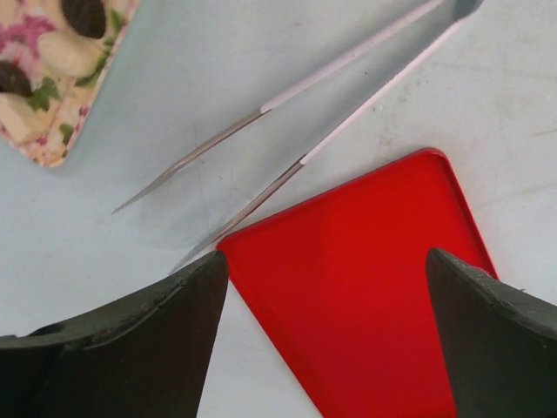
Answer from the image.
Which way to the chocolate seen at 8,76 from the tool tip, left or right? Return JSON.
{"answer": "left"}

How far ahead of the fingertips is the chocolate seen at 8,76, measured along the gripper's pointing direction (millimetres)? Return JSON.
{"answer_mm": 177}

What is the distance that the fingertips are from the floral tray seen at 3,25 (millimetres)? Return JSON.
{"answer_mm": 311}

